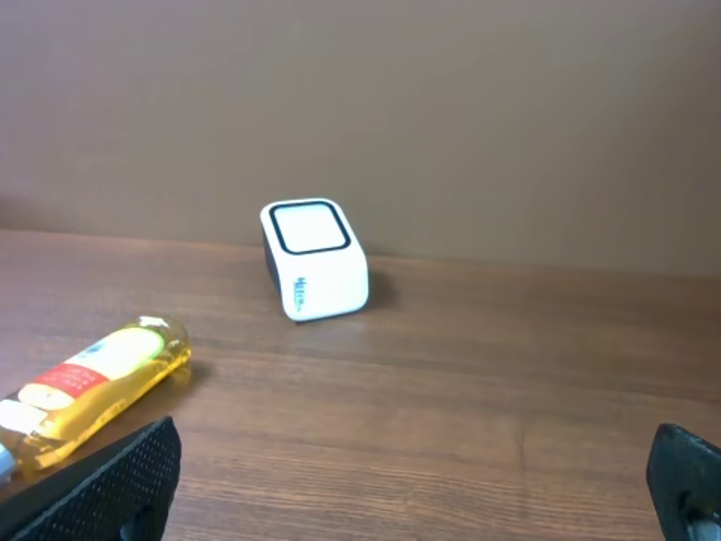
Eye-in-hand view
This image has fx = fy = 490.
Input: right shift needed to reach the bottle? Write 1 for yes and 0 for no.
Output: 0
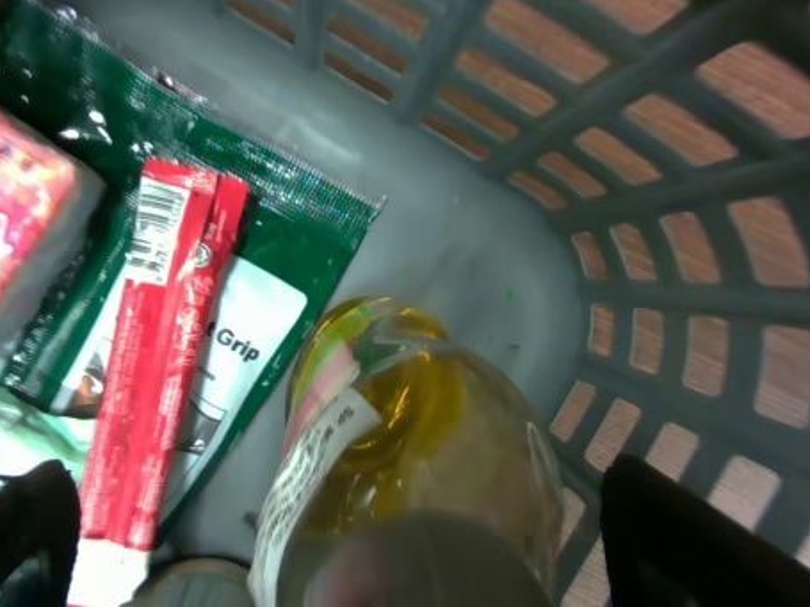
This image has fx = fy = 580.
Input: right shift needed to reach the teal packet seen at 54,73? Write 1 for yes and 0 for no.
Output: 0
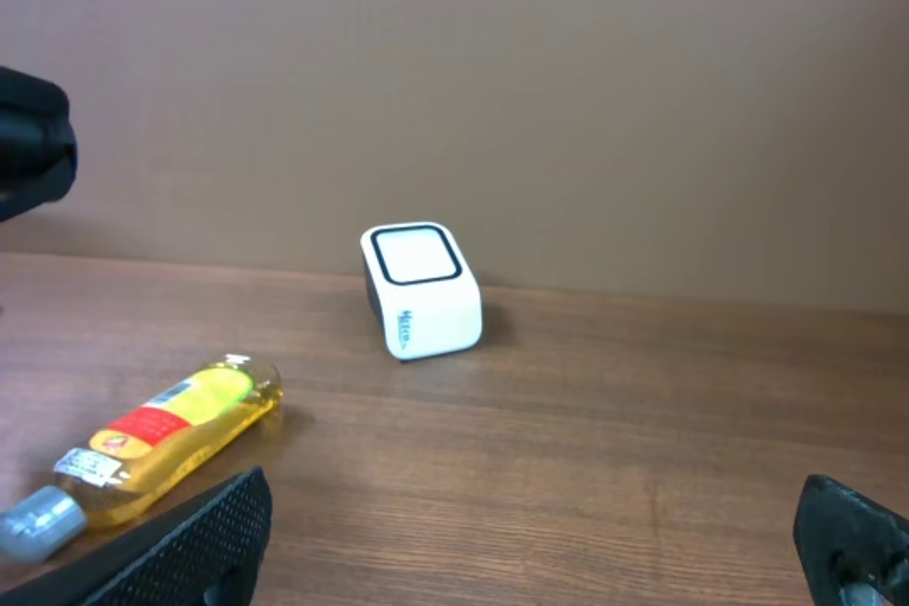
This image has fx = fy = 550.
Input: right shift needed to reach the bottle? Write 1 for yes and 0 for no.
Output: 0
